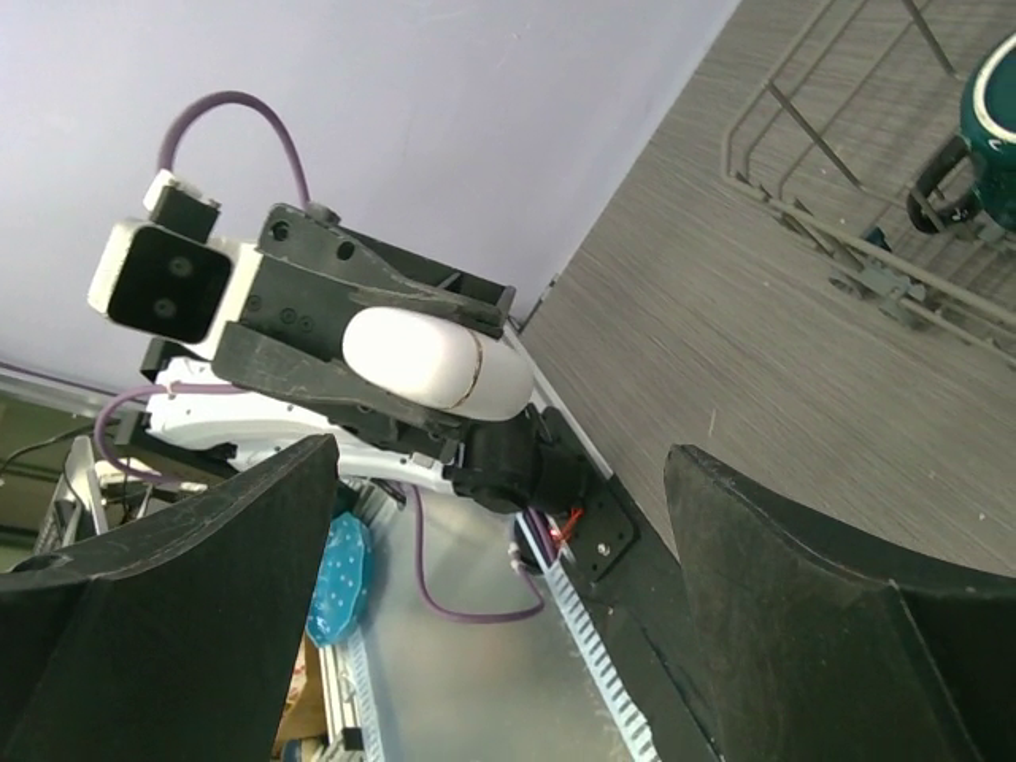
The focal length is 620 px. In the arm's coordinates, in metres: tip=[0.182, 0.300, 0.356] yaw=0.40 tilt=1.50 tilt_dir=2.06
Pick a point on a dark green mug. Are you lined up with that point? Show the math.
Dark green mug: at (986, 142)
Where the gripper would land if lowered vertically: (997, 636)
Gap right in the picture ≈ 0.109 m
Gap up in the picture ≈ 0.191 m
Picture right, in the arm's axes = (cos(yaw), sin(yaw)) = (cos(0.40), sin(0.40)) = (0.921, 0.389)
Picture up, in the arm's axes = (-sin(yaw), cos(yaw)) = (-0.389, 0.921)
Move = gap right × picture right + gap up × picture up = 0.109 × (0.921, 0.389) + 0.191 × (-0.389, 0.921) = (0.026, 0.218) m
New position = tip + move = (0.182, 0.300) + (0.026, 0.218) = (0.208, 0.518) m
Distance to move = √(0.026² + 0.218²) = 0.220 m
Lined up (within 0.02 m)? 0.220 ≥ 0.02, so no
